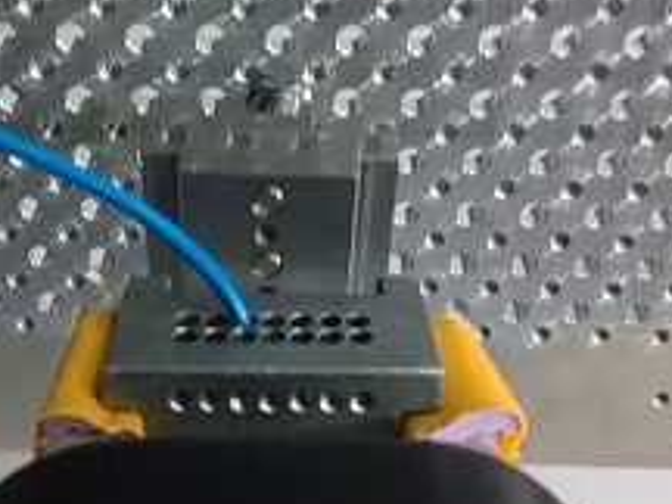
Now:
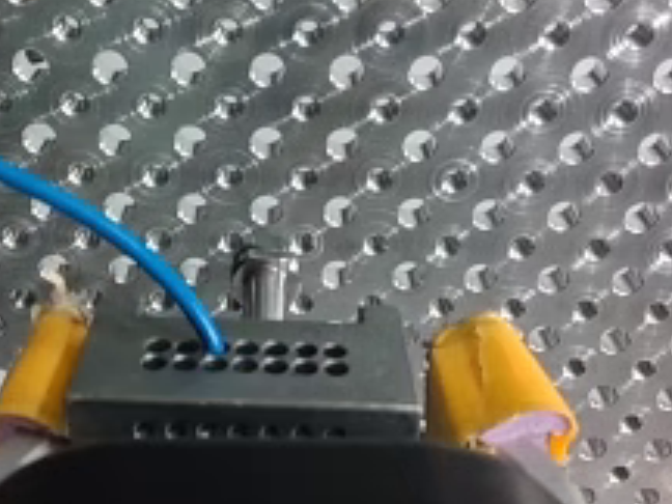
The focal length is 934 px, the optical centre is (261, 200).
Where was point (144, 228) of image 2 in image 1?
[163, 62]
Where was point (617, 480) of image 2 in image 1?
[610, 297]
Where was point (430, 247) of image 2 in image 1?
[437, 74]
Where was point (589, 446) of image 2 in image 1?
[584, 265]
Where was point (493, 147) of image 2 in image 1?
out of view
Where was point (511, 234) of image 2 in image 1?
[516, 60]
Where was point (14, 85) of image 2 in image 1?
out of view
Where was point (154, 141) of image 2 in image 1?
out of view
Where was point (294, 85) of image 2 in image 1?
out of view
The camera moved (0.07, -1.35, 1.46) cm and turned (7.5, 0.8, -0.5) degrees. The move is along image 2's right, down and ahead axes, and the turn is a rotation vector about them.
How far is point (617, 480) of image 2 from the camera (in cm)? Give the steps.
Match in image 1: (610, 297)
Lens distortion: small
Without the rotation = (610, 297) rotated by (-7.5, -0.8, 0.5) degrees = (602, 425)
Shift in y = 425 − 480 = -55 px
Pixels from centre = 425 − 200 = 225 px
Depth = (focal length × move down − pixels from centre × move ahead) ÷ shift = (934 × (-1.35) − 225 × 1.46) ÷ (-55) = (-1260.9 − 328.5) ÷ (-55) = -1589.4 ÷ (-55) = 28.9 cm
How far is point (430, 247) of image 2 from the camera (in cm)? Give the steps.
Match in image 1: (437, 74)
Lens distortion: small
Without the rotation = (437, 74) rotated by (-7.5, -0.8, 0.5) degrees = (423, 199)
Shift in y = 199 − 247 = -48 px
Pixels from centre = 199 − 200 = -1 px
Depth = (focal length × move down − pixels from centre × move ahead) ÷ shift = (934 × (-1.35) − (-1) × 1.46) ÷ (-48) = (-1260.9 − (-1.46)) ÷ (-48) = -1259.44 ÷ (-48) = 26.2 cm
